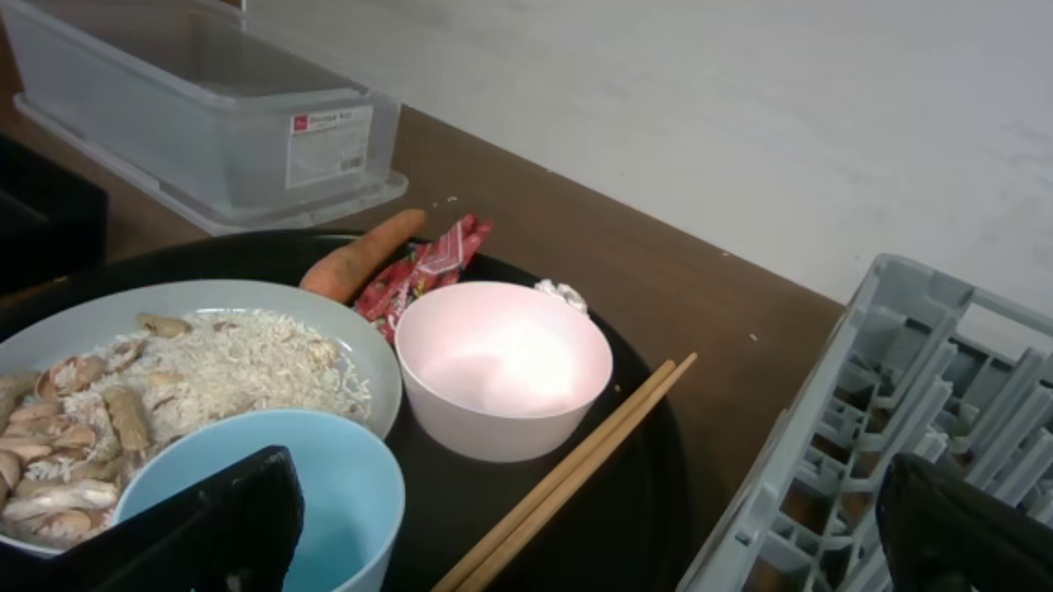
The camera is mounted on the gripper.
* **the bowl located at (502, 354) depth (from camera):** 0.39 m
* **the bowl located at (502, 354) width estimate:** 0.12 m
